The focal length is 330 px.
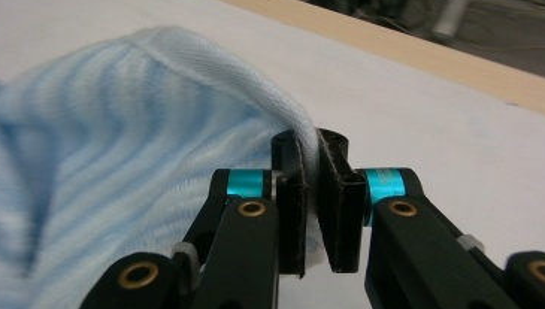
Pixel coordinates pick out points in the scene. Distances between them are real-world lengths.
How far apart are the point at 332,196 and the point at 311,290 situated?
93mm

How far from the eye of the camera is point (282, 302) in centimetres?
15.6

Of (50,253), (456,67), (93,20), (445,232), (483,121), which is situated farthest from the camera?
(93,20)

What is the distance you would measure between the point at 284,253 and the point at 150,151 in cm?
13.1

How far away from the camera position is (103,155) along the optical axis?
0.194 metres

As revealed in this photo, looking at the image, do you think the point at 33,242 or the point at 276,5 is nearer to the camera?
the point at 33,242

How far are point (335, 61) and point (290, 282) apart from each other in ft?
0.599

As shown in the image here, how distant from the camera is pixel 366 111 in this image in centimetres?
23.2

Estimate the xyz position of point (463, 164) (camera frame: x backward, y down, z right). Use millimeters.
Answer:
(-200, 6, 118)

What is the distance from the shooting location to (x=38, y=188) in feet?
0.624

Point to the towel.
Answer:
(105, 139)

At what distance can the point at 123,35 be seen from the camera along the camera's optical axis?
31.2 cm

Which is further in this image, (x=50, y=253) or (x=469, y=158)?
(x=469, y=158)

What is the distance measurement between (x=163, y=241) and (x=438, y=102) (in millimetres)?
206

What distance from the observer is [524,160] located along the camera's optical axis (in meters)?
0.200

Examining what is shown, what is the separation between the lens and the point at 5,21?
340 mm

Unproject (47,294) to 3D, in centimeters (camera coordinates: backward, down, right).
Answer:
(-15.2, 6.6, -10.5)

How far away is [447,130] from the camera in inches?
8.57
